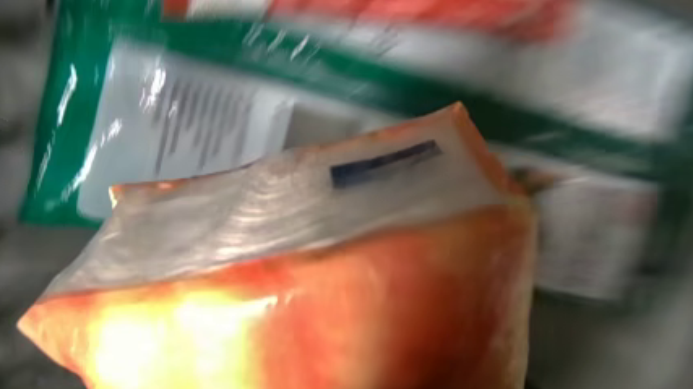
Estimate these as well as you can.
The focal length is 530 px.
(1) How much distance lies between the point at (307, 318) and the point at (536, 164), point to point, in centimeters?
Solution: 18.8 cm
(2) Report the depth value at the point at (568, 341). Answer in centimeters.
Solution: 26.6 cm
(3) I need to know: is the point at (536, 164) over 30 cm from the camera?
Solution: nope
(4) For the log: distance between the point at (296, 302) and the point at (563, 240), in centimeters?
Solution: 20.9 cm
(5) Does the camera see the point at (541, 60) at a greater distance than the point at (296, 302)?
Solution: yep
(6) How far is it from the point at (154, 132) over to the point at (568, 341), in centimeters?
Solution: 22.0 cm
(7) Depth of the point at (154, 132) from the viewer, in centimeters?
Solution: 17.9 cm
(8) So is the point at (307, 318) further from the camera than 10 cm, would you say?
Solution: nope
